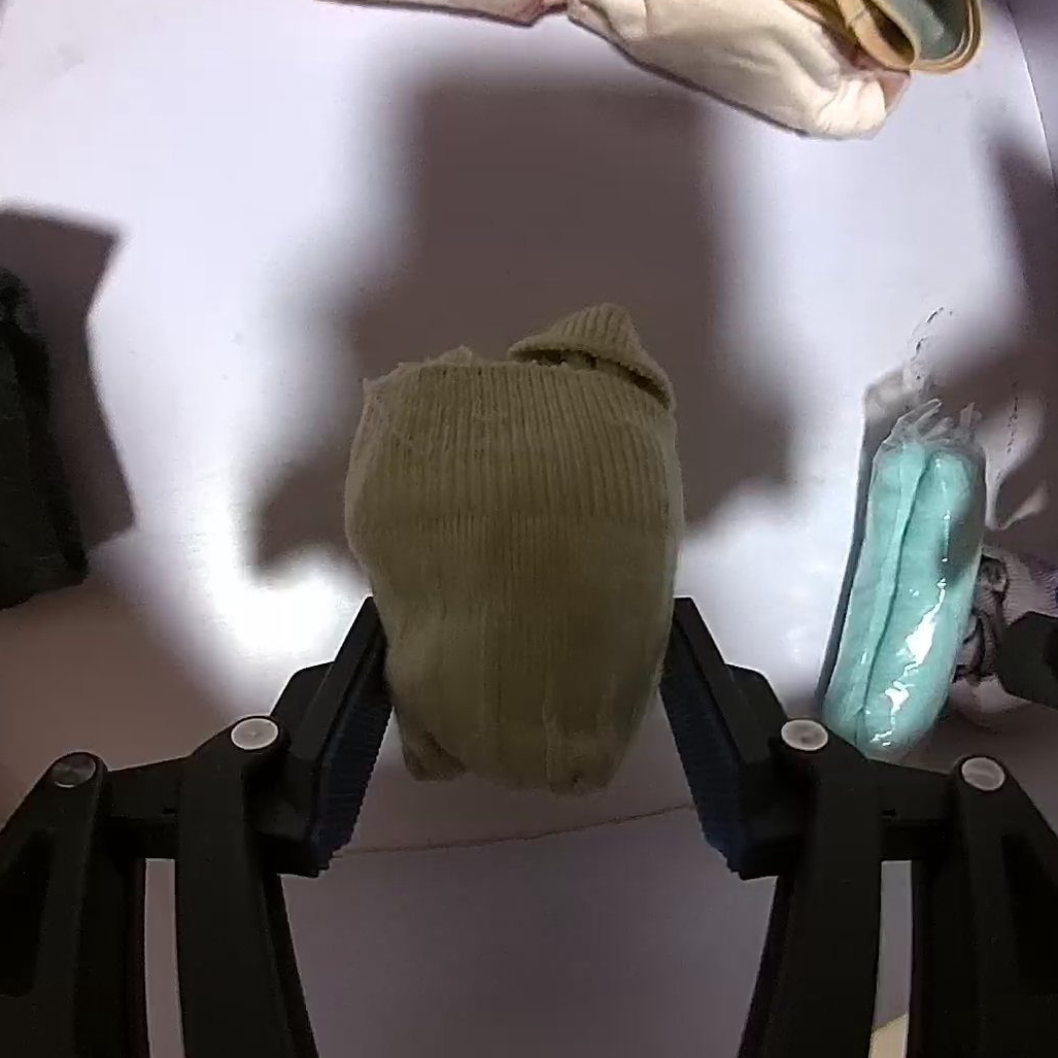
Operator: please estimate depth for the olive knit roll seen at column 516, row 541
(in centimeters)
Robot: 9.9
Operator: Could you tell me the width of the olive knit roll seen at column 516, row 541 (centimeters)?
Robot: 5.5
